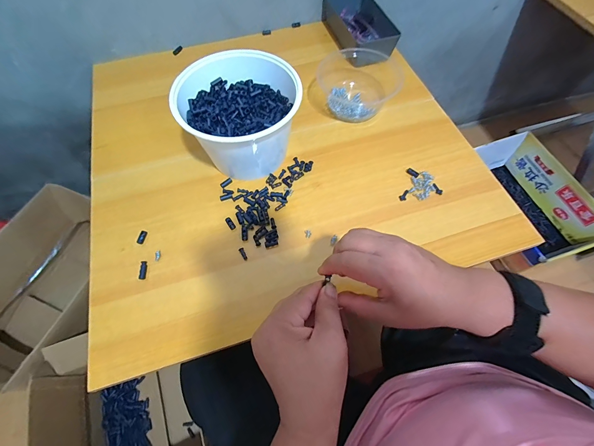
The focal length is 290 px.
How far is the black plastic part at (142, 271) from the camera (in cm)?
38.1
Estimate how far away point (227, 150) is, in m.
0.37
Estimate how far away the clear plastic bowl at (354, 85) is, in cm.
51.5
